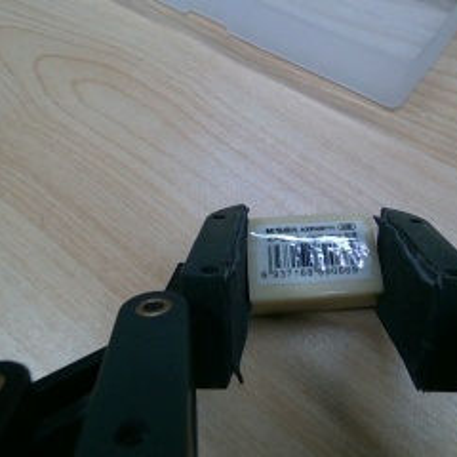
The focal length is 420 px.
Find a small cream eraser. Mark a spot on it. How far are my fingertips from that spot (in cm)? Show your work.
Where the fingertips would meet: pixel (311, 252), depth ~ 11.2 cm
Small cream eraser: pixel (315, 269), depth ~ 8.9 cm
Ahead = object depth - fingertip depth = 8.9 - 11.2 = -2.3 cm
Right of the fingertips ~ -0.1 cm
Down from the fingertips ~ 0.2 cm
Total distance = sqrt(ahead**2 + right**2 + down**2) = sqrt((-2.3)**2 + (-0.1)**2 + 0.2**2) = 2.3 cm
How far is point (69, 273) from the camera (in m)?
0.113
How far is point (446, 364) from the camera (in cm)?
7.4
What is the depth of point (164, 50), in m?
0.156
